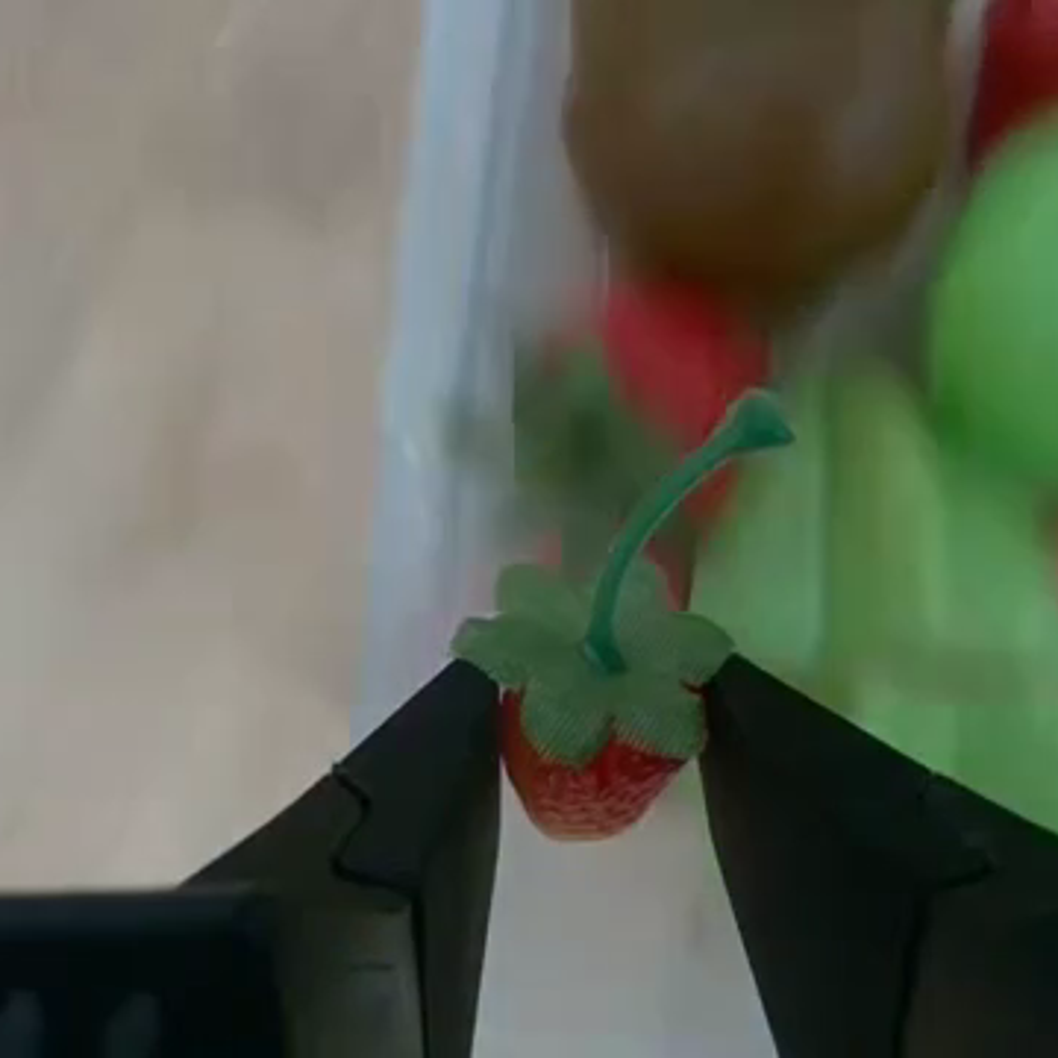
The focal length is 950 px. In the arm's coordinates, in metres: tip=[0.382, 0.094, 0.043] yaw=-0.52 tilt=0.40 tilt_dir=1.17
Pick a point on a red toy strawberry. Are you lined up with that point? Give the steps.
Red toy strawberry: pixel (595, 656)
Going straight down, the gripper lands at: (609, 704)
Error right in the image ≈ -0.002 m
Error up in the image ≈ 0.006 m
Image right, in the arm's axes = (cos(yaw), sin(yaw)) = (cos(-0.52), sin(-0.52)) = (0.868, -0.497)
Image up, in the arm's axes = (-sin(yaw), cos(yaw)) = (0.497, 0.868)
Move = error right * image right + error up * image up = -0.002 * (0.868, -0.497) + 0.006 * (0.497, 0.868) = (0.001, 0.006) m
New position = tip + move = (0.382, 0.094) + (0.001, 0.006) = (0.383, 0.100) m
Length of the move = sqrt(0.001^2 + 0.006^2) = 0.006 m
Lined up (within 0.02 m)? 0.006 < 0.02, so yes
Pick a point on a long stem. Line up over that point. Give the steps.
Long stem: pixel (753, 430)
Going straight down, the gripper lands at: (609, 704)
Error right in the image ≈ 0.018 m
Error up in the image ≈ 0.033 m
Image right, in the arm's axes = (cos(yaw), sin(yaw)) = (cos(-0.52), sin(-0.52)) = (0.868, -0.497)
Image up, in the arm's axes = (-sin(yaw), cos(yaw)) = (0.497, 0.868)
Move = error right * image right + error up * image up = 0.018 * (0.868, -0.497) + 0.033 * (0.497, 0.868) = (0.032, 0.020) m
New position = tip + move = (0.382, 0.094) + (0.032, 0.020) = (0.414, 0.114) m
Length of the move = sqrt(0.032^2 + 0.020^2) = 0.038 m
Already lined up (within 0.02 m)? 0.038 >= 0.02, so no
